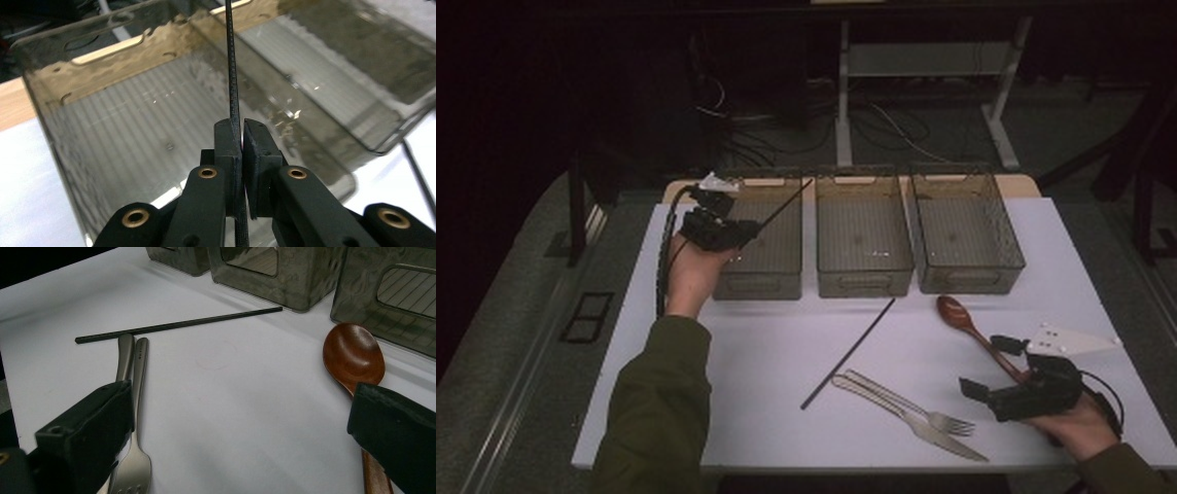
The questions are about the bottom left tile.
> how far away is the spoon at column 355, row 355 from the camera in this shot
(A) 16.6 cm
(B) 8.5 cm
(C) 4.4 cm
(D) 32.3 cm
A
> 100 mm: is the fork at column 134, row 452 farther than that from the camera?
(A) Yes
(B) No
A
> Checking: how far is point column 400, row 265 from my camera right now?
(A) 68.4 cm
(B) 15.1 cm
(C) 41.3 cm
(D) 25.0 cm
B
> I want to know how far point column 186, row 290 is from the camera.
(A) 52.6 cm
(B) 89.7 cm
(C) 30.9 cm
C
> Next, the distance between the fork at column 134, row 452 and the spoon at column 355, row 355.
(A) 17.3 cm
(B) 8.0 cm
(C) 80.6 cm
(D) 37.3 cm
A
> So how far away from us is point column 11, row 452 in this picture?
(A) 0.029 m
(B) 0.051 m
B
